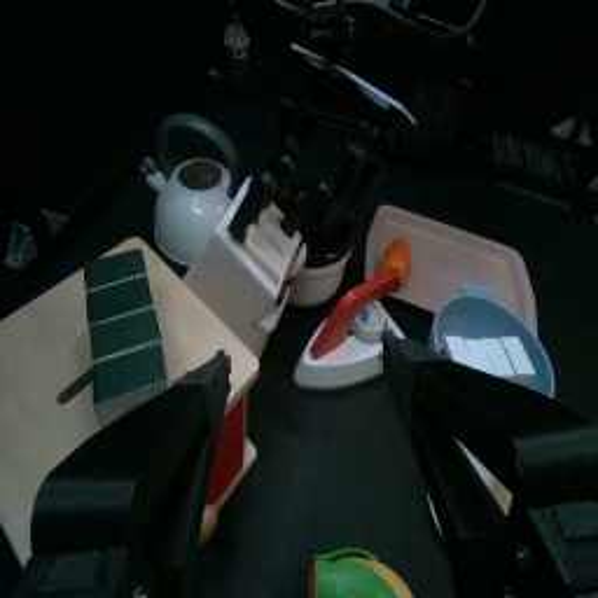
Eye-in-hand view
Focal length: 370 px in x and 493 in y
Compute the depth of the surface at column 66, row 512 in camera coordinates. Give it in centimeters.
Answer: Close to 6.8 centimeters.
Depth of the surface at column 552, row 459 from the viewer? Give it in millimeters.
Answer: About 72 millimeters.
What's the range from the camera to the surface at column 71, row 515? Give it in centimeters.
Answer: I'd say 6.8 centimeters.
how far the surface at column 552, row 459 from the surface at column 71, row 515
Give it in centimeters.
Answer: Approximately 9.3 centimeters.
